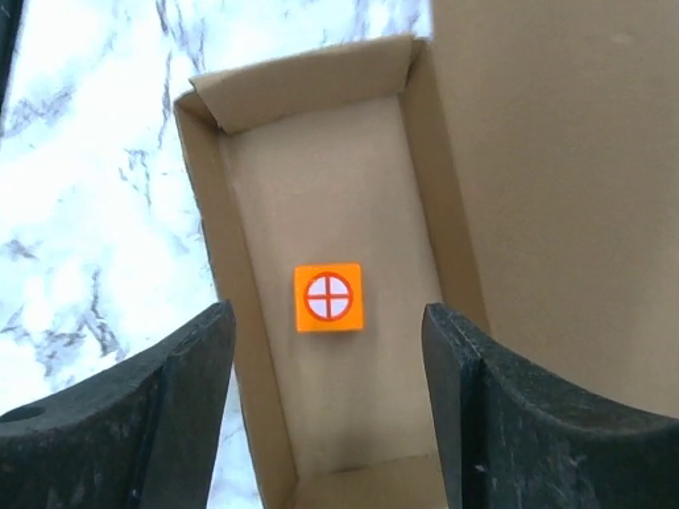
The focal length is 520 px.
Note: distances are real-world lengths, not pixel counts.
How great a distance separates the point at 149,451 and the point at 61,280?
0.19 metres

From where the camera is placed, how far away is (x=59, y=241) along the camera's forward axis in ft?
0.80

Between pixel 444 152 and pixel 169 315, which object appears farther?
pixel 169 315

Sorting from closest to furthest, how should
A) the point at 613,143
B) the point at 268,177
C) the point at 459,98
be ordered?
1. the point at 613,143
2. the point at 459,98
3. the point at 268,177

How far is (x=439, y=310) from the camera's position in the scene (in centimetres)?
13.4

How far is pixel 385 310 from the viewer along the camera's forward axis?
240mm

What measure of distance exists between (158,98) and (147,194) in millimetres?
45

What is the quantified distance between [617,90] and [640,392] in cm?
9.1

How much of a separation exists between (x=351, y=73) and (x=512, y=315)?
0.364ft

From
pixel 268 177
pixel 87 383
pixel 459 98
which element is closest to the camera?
pixel 87 383

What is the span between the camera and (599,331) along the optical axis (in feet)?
0.53

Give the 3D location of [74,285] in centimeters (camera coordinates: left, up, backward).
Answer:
(12.4, -1.4, -24.4)

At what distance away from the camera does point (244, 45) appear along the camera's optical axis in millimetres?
242

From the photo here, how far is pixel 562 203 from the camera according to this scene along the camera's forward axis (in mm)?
167

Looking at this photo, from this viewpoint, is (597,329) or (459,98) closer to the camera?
(597,329)

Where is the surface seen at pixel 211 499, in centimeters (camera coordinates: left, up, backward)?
(6.0, -11.4, -24.4)

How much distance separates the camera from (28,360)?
0.803 ft

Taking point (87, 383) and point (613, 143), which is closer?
point (87, 383)

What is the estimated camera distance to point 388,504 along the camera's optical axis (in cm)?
20.7

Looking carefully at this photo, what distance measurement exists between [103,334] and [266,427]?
91 millimetres

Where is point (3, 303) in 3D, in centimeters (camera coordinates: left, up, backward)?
(15.8, -2.3, -24.5)

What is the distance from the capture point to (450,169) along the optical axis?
7.94 inches

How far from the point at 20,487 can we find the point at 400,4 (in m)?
0.24
